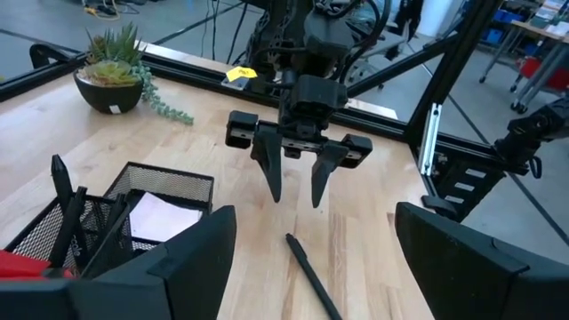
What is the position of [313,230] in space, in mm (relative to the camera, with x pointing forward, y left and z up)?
(376, -35, -88)

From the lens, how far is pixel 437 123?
1.873ft

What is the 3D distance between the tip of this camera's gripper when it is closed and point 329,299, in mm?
228

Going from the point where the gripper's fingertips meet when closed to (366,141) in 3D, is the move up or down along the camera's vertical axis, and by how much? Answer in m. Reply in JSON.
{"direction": "up", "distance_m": 0.045}

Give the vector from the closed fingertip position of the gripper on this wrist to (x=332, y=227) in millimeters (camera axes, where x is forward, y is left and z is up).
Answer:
(280, -52, -68)

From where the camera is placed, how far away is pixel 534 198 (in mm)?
2130

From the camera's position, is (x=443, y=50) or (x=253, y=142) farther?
(x=443, y=50)

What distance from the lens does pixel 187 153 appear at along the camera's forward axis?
44.3 cm

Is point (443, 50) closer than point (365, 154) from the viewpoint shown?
No

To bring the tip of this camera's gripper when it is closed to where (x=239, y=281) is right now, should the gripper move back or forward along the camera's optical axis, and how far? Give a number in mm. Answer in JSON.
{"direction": "forward", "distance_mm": 190}

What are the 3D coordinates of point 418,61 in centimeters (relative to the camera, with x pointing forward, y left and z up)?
(53.7, -24.7, 19.0)

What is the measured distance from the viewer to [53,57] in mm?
543

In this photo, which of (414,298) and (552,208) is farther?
(552,208)

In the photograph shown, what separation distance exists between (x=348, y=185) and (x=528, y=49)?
16.670 ft

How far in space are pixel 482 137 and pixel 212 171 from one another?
305.2cm

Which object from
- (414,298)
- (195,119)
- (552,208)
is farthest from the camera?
(552,208)

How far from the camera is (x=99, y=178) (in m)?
0.365

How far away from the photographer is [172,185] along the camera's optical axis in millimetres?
347

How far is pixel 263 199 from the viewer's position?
15.78 inches

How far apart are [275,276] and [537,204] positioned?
2.534 metres

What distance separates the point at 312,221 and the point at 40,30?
136.25 inches

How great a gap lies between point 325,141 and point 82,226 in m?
0.257

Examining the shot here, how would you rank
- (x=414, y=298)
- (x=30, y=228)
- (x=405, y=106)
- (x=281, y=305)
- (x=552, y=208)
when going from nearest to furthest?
(x=30, y=228) → (x=281, y=305) → (x=414, y=298) → (x=552, y=208) → (x=405, y=106)

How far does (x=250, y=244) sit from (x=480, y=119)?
3.490m

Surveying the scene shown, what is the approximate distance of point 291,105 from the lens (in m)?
0.332

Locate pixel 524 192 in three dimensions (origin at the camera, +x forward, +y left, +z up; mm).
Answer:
(2168, -1807, -224)

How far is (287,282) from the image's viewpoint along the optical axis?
31.0cm
